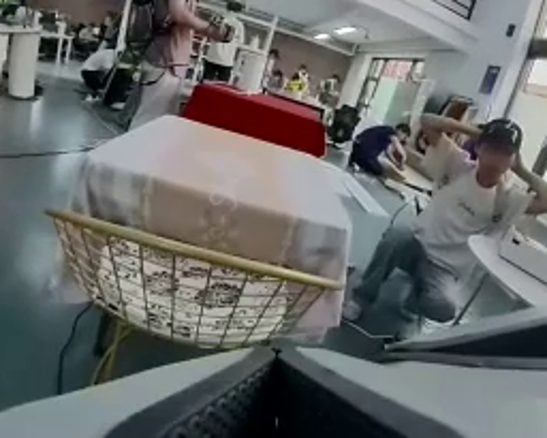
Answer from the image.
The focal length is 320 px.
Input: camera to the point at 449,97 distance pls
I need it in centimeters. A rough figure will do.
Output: 479 centimeters.
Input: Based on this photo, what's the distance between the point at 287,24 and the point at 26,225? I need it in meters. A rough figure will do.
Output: 5.84 meters.
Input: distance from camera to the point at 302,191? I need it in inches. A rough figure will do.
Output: 33 inches.
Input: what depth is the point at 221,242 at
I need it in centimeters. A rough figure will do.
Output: 71 centimeters.
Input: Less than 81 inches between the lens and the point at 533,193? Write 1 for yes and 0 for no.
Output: 1
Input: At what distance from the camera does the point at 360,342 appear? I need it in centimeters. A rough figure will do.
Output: 136 centimeters.
